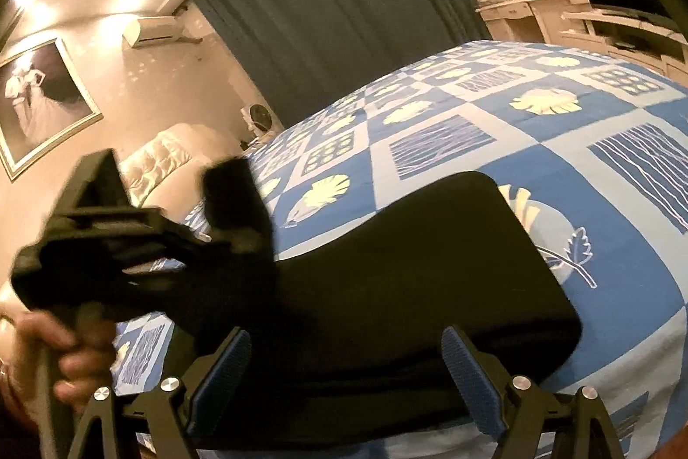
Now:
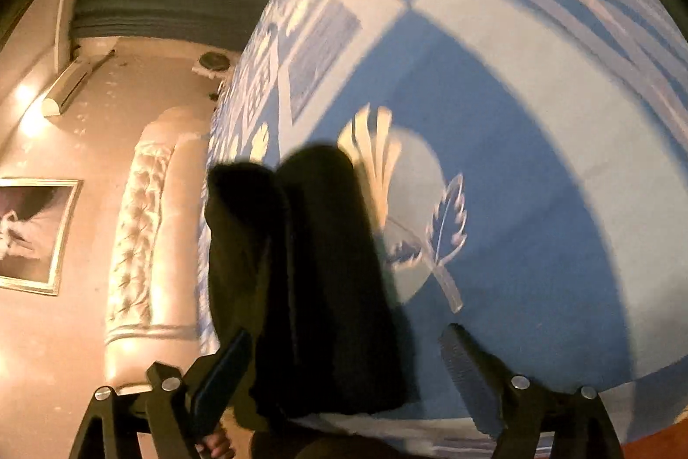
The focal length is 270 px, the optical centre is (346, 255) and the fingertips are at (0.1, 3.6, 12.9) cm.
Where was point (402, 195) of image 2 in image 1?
[538, 234]
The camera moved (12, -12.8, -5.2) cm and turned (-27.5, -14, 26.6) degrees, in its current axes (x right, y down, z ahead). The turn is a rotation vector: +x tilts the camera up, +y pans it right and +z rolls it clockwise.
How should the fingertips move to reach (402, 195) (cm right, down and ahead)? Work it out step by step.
In image 1: (538, 234)
Lens distortion: too large to triangulate
Estimated depth ≈ 14.4 cm
Right of the camera ≈ 3.1 cm
Down from the camera ≈ -3.3 cm
Offset = (right, down, depth) − fingertips = (3.1, -3.3, 14.4) − (0.1, 3.6, 12.9) = (3.0, -6.9, 1.5) cm
Between the fingers? no
